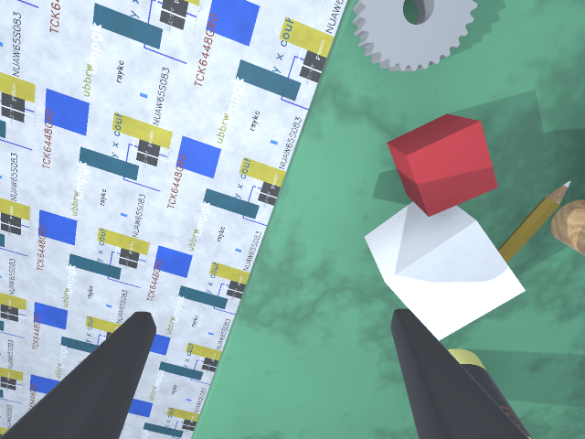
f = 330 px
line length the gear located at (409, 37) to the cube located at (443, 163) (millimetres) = 62
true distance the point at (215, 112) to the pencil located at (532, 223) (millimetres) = 847
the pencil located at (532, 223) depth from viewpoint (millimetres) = 205
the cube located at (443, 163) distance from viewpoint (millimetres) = 162
